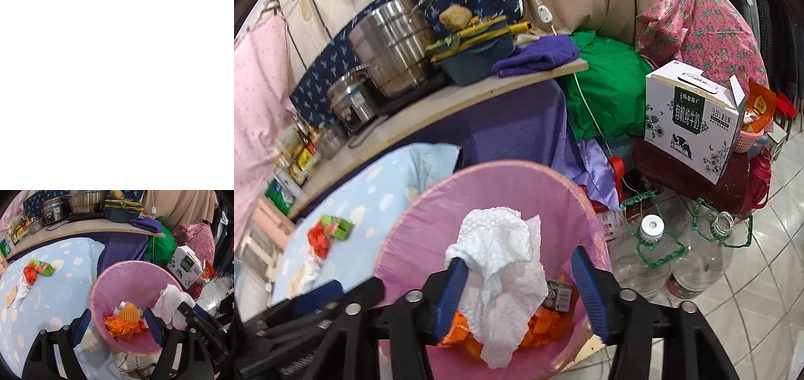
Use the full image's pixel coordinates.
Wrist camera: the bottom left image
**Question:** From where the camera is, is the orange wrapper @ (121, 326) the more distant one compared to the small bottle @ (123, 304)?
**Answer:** no

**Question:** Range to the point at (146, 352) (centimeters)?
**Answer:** About 12.2 centimeters.

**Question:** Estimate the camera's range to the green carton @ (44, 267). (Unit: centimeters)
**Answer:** 21.4 centimeters or so.

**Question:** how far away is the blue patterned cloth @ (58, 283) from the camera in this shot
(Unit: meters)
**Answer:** 0.219 meters, roughly.

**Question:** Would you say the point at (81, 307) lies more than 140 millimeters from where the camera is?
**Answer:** yes

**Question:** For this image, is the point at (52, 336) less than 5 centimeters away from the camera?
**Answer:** no

